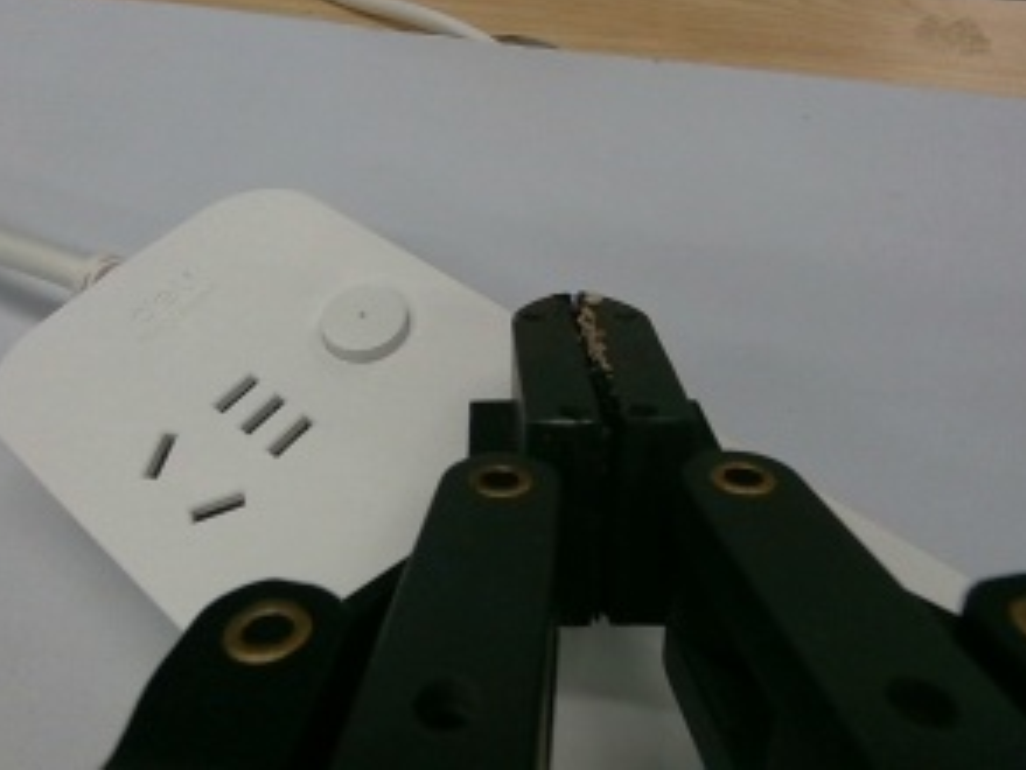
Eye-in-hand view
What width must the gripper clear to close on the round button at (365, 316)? 1.4 centimeters.
